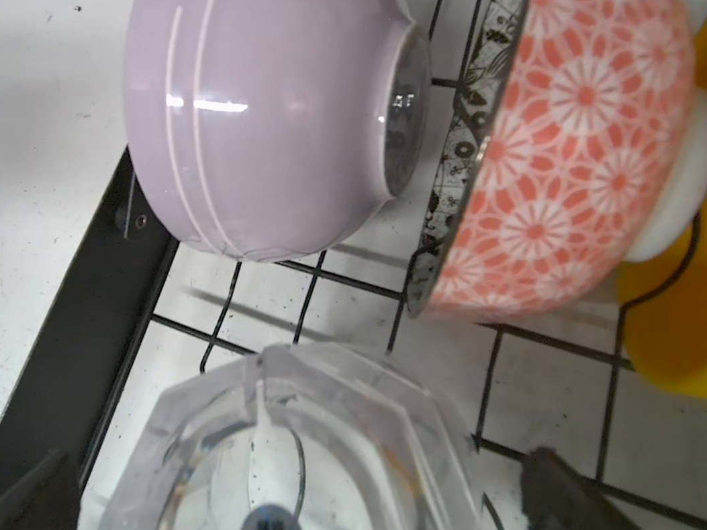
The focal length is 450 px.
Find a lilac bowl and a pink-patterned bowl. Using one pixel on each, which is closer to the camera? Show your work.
Lilac bowl: at (275, 41), depth ≈ 11.2 cm
Pink-patterned bowl: at (575, 92), depth ≈ 8.7 cm
Compare the depths: 8.7 < 11.2
Closer to the camera: pink-patterned bowl
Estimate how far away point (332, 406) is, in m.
0.082
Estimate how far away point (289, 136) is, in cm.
11.6
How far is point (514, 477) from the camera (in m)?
0.163
